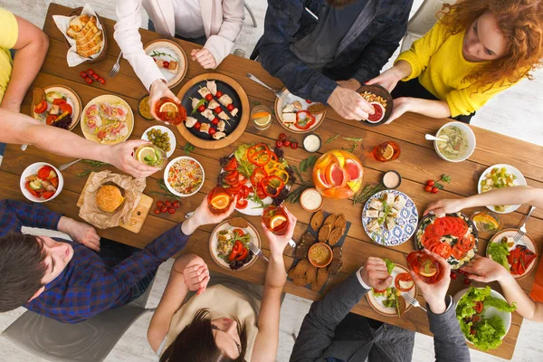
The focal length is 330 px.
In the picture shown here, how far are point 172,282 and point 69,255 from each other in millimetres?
553

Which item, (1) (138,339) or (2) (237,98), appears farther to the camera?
(1) (138,339)

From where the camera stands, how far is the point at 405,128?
75.4 inches

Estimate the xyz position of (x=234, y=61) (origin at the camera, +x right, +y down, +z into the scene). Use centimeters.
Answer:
(-22, -71, 195)

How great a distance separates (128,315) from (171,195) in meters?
0.88

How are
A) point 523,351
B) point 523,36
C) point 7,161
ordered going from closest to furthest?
point 523,36, point 7,161, point 523,351

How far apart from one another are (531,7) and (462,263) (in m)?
1.28

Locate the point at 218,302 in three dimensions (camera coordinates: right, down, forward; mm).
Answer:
(-310, 714, 1924)

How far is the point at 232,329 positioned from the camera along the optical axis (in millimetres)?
1681

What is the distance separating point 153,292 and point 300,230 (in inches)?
72.4

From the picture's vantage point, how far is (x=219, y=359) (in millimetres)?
1517

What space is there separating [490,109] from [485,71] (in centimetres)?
158

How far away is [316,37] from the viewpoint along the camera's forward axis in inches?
78.8

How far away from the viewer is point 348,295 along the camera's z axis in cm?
174

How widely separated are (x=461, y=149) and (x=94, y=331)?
7.76ft

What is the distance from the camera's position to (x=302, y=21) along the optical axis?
177 centimetres

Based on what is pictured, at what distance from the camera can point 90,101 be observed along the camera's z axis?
1868mm

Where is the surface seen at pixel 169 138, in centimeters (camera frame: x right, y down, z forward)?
(-58, -24, 186)

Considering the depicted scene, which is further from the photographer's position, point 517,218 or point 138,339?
point 138,339

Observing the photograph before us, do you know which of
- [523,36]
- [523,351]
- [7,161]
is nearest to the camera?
[523,36]

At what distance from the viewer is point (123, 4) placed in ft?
5.74

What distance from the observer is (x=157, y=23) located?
6.61ft
